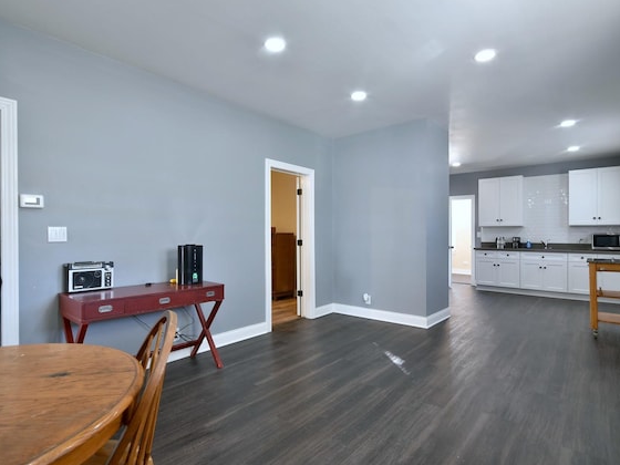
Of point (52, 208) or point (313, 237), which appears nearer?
point (52, 208)

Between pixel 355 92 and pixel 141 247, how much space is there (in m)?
2.54

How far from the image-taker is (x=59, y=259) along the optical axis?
2.68m

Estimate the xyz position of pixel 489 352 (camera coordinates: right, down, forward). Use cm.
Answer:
(179, 119, 349)

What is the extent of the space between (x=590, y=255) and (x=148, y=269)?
269 inches

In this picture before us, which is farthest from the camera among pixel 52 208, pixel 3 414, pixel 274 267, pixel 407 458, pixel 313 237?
pixel 274 267

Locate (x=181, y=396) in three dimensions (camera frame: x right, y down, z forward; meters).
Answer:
(-0.93, 1.19, 2.57)

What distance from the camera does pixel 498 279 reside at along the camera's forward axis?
22.8 ft

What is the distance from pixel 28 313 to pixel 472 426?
307 cm

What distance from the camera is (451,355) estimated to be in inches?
134

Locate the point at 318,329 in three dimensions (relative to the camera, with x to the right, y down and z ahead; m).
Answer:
(0.10, 1.20, 4.38)

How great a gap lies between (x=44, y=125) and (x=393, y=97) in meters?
3.11

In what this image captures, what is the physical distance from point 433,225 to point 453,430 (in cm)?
287

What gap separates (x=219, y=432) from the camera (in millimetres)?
2128

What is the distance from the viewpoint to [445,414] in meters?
2.31

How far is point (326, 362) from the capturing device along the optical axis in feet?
10.7

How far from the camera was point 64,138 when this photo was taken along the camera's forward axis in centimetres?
272

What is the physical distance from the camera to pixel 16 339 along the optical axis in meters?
2.45

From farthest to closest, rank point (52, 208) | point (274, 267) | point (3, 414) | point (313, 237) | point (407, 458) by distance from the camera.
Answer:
point (274, 267), point (313, 237), point (52, 208), point (407, 458), point (3, 414)

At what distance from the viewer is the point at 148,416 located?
102 cm

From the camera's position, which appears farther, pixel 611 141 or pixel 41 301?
pixel 611 141

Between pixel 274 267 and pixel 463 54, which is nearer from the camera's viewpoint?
pixel 463 54

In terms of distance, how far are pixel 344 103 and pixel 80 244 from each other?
113 inches
